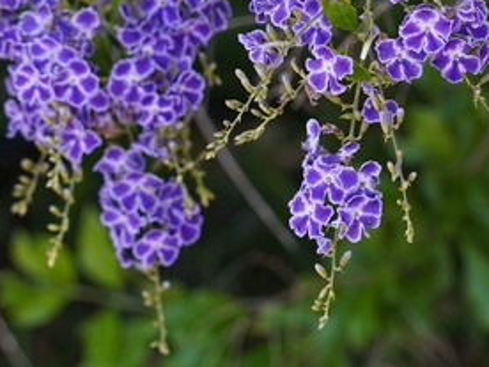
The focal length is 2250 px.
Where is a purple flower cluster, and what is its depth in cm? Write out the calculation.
Location: (333, 194)
Edge pixels: (319, 123), (333, 249)
Apparent span = sqrt((333 - 319)**2 + (249 - 123)**2) = 127 px
Actual span ~ 3.9 cm
Distance = focal length * actual span / apparent span = 2250 * 3.9 / 127 = 69.1 cm
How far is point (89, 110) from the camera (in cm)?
77.7
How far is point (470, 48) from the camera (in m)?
0.696
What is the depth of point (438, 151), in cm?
121.5
